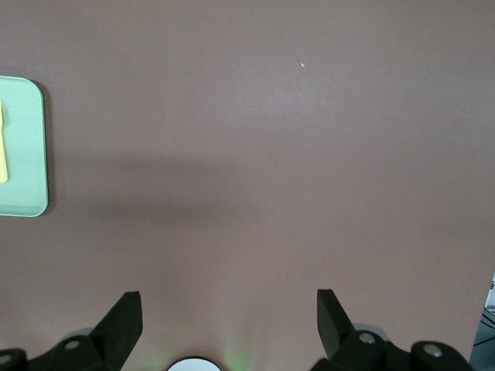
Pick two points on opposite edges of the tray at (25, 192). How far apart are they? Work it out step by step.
Real size ≈ 26.7 cm
Opposite edges: (23, 79), (23, 216)
Size in pixels = 216 - 79 = 137 px
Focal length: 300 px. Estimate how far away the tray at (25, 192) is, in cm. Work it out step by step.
Distance = focal length · real size / size in pixels = 300 · 26.7 / 137 = 58.5 cm
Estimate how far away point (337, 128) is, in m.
0.594
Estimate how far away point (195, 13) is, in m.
0.538
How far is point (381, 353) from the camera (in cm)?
9.7
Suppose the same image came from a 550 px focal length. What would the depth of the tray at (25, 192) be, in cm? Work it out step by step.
Distance = focal length · real size / size in pixels = 550 · 26.7 / 137 = 107.2 cm
